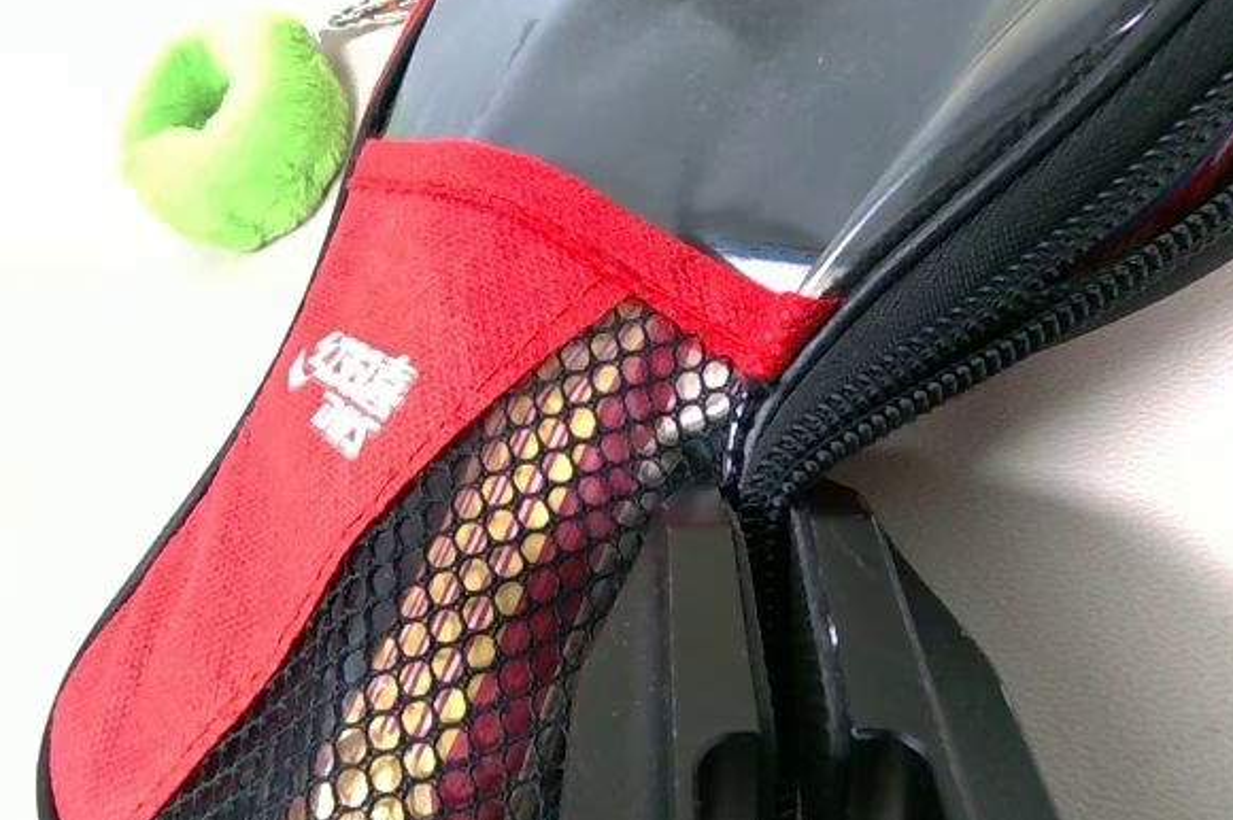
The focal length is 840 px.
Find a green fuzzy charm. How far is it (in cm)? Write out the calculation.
Location: (239, 120)
Edge pixels: (156, 214), (319, 51)
Span in the image = √((319 − 156)² + (214 − 51)²) = 231 px
True span ≈ 5.6 cm
Depth = focal length × true span / span in the image = 840 × 5.6 / 231 = 20.4 cm
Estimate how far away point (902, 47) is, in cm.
9.2
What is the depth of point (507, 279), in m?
0.105
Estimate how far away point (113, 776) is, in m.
0.126
